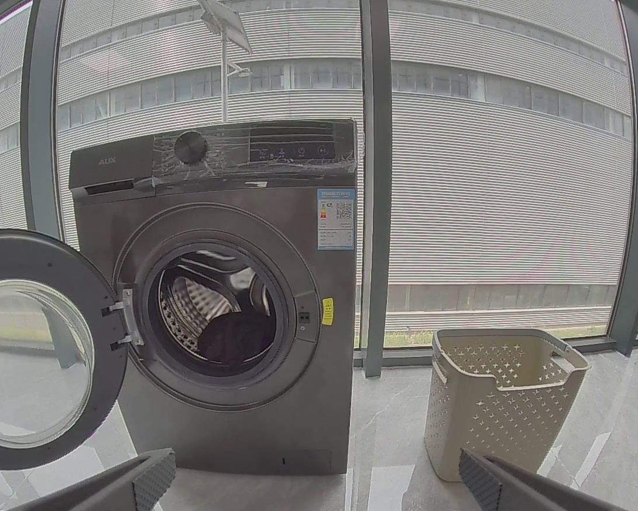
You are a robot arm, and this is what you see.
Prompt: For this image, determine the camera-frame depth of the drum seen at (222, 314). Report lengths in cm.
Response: About 66 cm

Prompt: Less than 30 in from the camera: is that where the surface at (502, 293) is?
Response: No

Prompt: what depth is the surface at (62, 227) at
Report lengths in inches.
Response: About 46 in

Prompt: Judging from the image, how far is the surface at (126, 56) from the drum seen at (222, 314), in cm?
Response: About 123 cm

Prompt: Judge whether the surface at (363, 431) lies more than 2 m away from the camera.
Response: No

